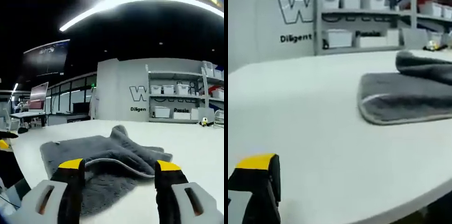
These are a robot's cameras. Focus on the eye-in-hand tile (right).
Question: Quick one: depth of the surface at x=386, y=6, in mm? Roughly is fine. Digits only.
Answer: 2767

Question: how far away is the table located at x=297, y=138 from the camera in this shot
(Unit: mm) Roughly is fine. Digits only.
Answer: 222

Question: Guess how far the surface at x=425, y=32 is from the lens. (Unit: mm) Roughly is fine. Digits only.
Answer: 2235

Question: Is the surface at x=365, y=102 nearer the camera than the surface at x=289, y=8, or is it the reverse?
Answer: surface at x=365, y=102

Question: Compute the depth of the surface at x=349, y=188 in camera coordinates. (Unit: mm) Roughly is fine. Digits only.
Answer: 142

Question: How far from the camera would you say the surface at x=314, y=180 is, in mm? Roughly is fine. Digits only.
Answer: 154

